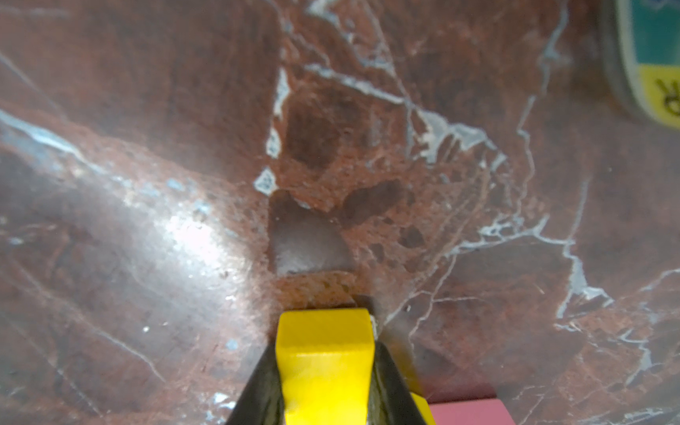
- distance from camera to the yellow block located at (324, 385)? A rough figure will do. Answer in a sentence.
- The image puts the yellow block located at (324, 385) at a depth of 86 mm.
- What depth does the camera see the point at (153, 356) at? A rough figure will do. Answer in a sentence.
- The distance from the camera to the point at (153, 356) comes out to 88 mm.
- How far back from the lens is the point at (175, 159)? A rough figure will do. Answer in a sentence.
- From the look of it, the point at (175, 159) is 60 mm from the camera.
